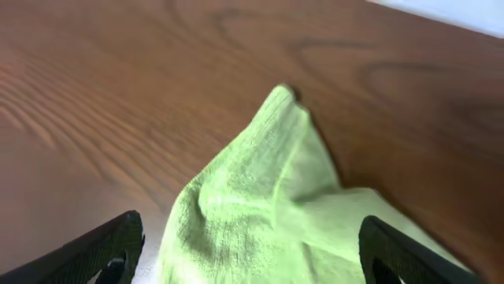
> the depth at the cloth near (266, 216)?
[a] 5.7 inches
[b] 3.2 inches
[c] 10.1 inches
c
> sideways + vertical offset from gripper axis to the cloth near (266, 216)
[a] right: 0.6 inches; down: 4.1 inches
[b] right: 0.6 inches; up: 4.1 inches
a
